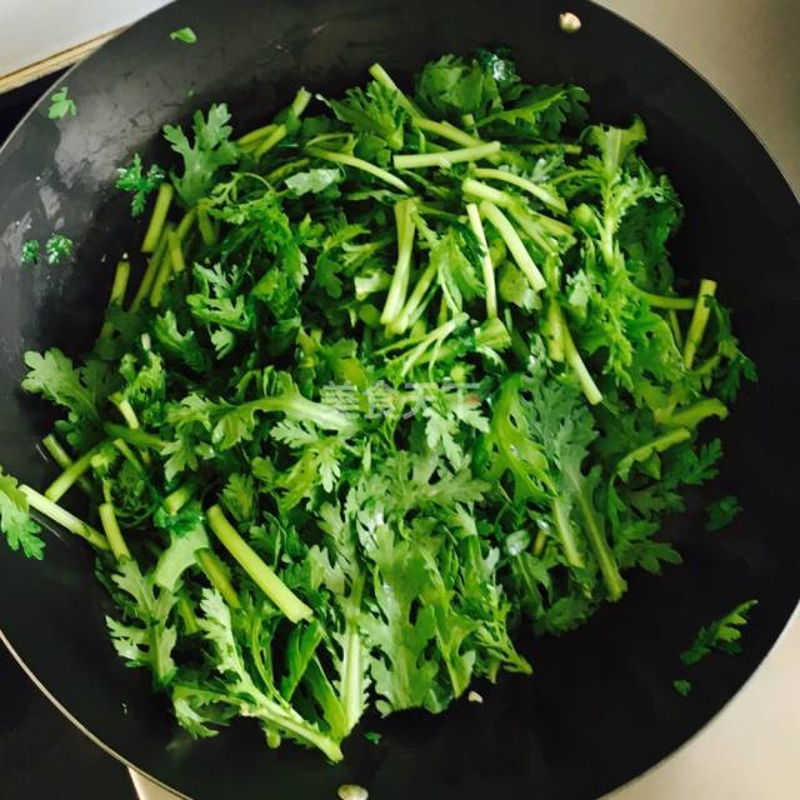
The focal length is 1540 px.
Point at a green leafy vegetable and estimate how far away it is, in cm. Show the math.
Position in the image: (720, 635)
Edges: (684, 663), (756, 604)
Span in pixels = √((756 − 684)² + (663 − 604)²) = 93 px
Actual span ≈ 3.7 cm
Depth = focal length × actual span ÷ span in pixels = 1540 × 3.7 ÷ 93 = 61.3 cm
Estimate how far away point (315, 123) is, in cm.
64.3
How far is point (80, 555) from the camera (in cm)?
61.7
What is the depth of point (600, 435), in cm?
63.0
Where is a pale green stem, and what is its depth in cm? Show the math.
Position in the image: (401, 261)
Edges: (390, 324), (409, 200)
Span in pixels = √((409 − 390)² + (324 − 200)²) = 125 px
Actual span ≈ 4.9 cm
Depth = focal length × actual span ÷ span in pixels = 1540 × 4.9 ÷ 125 = 60.4 cm
